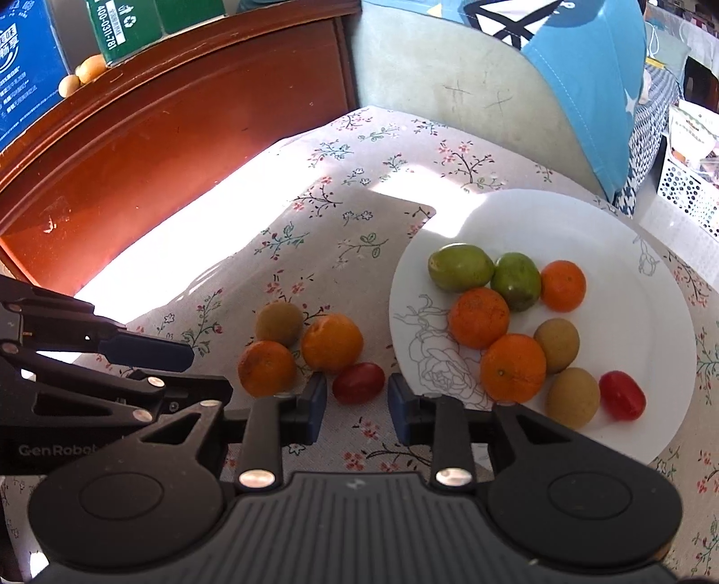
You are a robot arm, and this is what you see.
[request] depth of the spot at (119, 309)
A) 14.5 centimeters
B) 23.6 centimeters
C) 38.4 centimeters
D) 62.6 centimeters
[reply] B
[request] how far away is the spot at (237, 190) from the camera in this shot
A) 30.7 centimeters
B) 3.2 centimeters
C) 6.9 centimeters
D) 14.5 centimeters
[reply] A
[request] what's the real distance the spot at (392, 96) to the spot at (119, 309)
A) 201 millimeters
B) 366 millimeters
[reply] B
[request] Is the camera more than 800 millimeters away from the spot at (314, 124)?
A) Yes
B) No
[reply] B
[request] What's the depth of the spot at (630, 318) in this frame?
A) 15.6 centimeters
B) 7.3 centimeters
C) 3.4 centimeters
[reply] A
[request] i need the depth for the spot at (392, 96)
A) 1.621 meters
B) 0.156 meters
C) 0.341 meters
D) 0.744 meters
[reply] C
